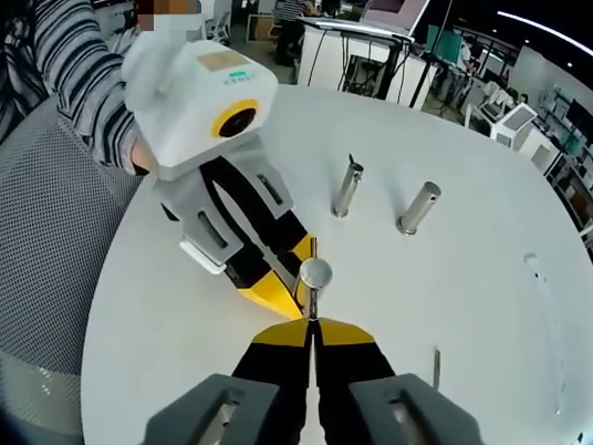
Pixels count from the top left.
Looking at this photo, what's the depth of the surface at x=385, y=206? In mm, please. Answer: 264
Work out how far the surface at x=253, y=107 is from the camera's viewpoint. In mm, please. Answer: 105
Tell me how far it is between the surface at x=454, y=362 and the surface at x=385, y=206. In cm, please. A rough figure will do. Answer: 19
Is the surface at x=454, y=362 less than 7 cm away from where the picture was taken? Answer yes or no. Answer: no
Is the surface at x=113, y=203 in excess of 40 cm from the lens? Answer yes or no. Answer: no
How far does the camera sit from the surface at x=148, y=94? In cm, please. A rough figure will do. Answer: 8
